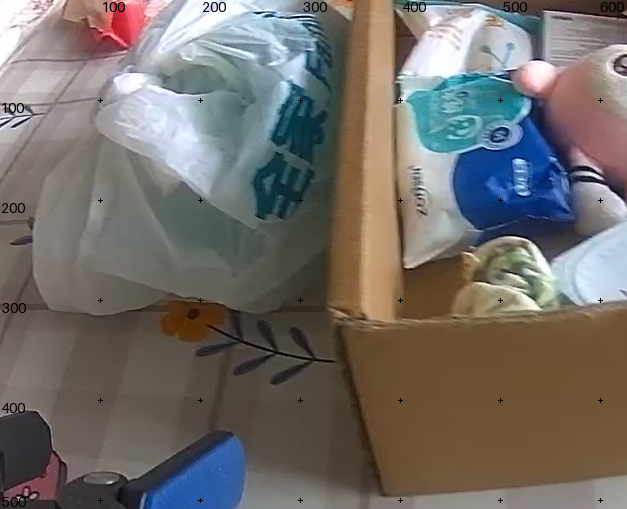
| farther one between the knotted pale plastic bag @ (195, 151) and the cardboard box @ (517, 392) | knotted pale plastic bag |
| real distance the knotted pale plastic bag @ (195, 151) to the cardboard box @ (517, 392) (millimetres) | 168 |
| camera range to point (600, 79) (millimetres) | 306 |
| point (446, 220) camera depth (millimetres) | 311 |
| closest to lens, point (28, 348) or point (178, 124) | point (178, 124) |
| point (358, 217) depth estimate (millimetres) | 202 |
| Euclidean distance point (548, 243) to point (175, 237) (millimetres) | 173 |
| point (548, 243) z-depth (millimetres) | 302 |
